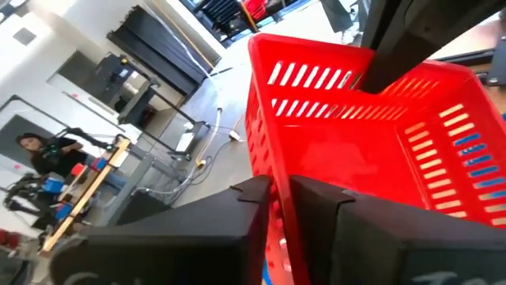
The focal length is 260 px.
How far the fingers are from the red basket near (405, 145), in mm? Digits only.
148
